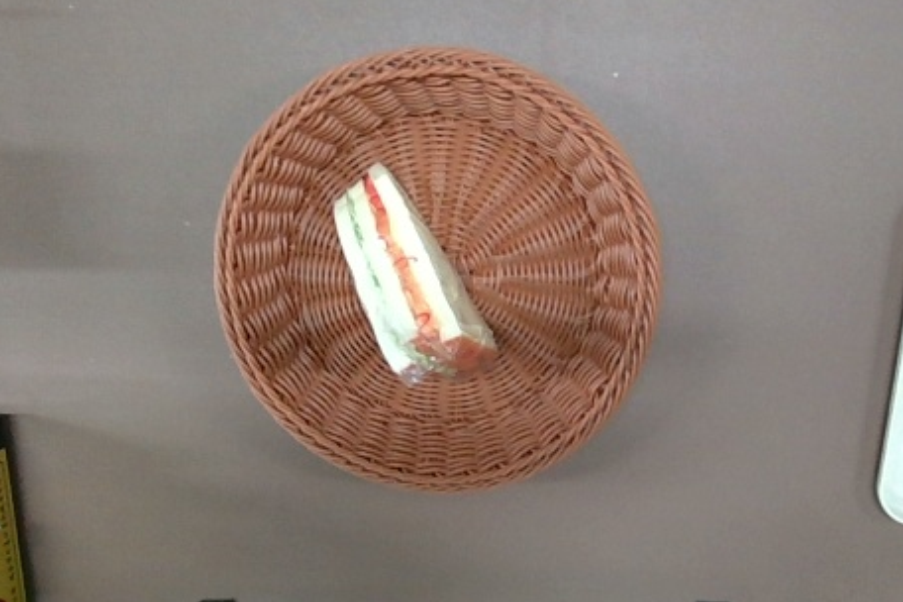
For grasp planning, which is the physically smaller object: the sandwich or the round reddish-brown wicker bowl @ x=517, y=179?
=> The sandwich
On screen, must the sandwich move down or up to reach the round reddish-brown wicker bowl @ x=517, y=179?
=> Up
